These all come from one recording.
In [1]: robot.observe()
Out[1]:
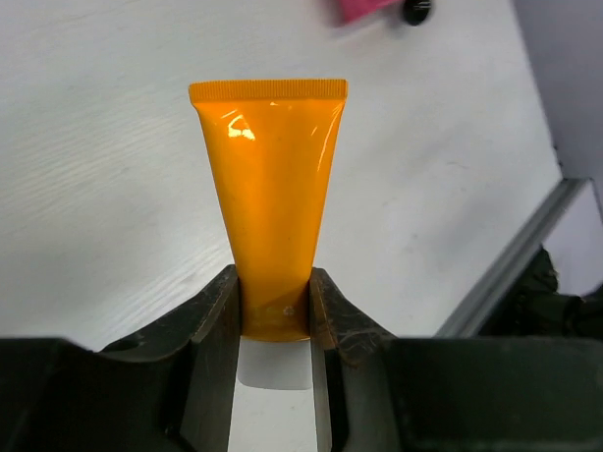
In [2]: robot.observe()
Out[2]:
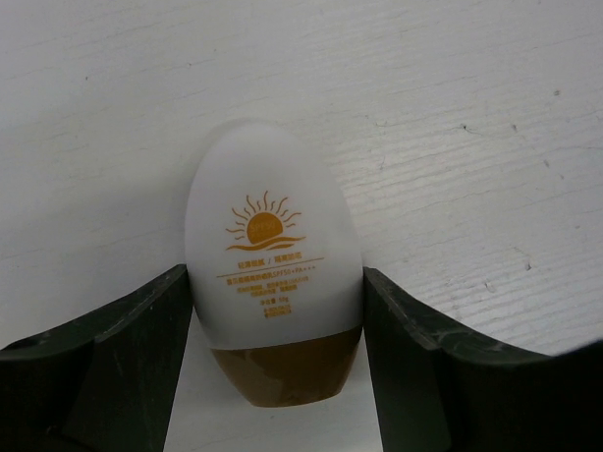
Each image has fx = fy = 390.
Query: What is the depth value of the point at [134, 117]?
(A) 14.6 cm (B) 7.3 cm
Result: A
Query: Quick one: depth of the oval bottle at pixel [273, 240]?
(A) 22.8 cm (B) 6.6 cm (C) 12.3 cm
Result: C
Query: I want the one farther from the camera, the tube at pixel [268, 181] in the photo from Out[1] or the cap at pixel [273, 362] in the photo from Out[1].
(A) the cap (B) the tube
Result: A
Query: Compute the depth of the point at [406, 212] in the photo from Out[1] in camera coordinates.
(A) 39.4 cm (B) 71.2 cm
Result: A
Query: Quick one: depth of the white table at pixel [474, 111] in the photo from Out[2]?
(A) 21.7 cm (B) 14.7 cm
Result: B
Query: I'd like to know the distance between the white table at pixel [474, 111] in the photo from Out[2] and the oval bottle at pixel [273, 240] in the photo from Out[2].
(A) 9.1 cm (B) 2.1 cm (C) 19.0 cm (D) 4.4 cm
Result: A
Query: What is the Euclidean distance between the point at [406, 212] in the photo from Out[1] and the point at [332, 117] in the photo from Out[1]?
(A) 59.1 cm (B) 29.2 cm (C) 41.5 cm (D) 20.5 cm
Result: B
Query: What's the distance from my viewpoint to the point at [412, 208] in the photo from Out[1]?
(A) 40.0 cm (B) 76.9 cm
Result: A
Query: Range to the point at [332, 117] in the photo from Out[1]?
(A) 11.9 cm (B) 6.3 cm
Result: A
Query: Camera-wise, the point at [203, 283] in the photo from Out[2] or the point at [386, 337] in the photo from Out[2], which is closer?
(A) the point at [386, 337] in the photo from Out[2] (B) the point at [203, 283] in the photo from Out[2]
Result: A
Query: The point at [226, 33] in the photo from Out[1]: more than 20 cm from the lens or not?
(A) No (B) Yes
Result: B
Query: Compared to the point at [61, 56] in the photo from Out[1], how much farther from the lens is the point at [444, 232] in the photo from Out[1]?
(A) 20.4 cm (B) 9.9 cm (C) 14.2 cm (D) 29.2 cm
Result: A
